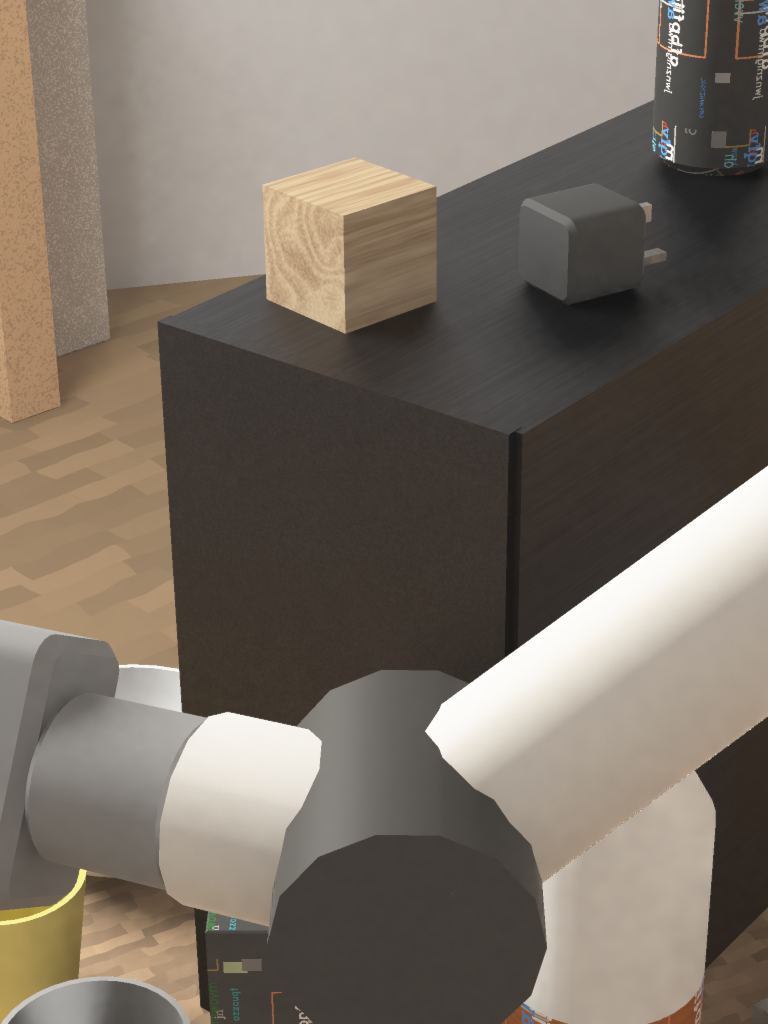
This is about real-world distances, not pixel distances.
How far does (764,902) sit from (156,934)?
0.333 metres

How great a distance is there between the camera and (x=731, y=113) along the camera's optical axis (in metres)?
1.098

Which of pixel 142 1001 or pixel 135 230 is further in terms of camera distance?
pixel 135 230

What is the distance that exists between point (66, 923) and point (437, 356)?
1.183ft

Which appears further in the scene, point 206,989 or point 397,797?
point 206,989

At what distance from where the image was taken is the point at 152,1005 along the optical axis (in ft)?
3.358

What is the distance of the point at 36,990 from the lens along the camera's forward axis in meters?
1.087

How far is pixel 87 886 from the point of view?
4.022 ft

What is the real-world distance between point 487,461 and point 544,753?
239mm

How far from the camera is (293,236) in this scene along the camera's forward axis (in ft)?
3.109

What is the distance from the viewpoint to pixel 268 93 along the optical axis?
141.26 inches

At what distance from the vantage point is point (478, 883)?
62.0 centimetres

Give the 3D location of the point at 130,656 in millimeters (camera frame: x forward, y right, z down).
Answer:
(2630, -306, 174)

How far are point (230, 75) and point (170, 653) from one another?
127.8cm

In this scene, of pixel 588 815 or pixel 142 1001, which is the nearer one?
pixel 588 815

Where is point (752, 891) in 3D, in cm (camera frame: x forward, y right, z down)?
(117.9, 19.9, 20.5)

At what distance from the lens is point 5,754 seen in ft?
2.267
